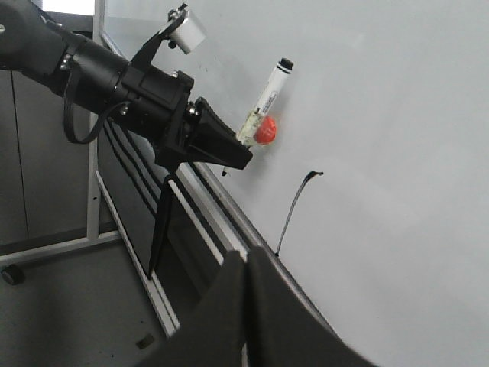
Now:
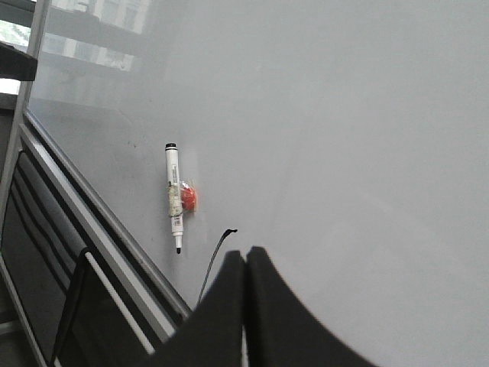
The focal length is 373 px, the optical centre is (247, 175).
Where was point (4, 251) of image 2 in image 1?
[102, 172]
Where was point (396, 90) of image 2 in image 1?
out of view
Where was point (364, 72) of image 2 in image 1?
out of view
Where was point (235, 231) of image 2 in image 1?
[321, 174]
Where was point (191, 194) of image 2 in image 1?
[271, 126]
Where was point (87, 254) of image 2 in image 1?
[170, 181]
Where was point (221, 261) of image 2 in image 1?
[303, 205]
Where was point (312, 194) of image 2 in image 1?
[428, 134]
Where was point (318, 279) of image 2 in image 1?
[427, 242]
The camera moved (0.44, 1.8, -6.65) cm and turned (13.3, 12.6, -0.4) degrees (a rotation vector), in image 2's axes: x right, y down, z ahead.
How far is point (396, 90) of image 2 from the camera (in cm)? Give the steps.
Same point in image 1: out of view, so can't triangulate
Estimated depth: about 29.7 cm
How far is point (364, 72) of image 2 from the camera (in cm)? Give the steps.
Same point in image 1: out of view, so can't triangulate
Estimated depth: about 31.6 cm
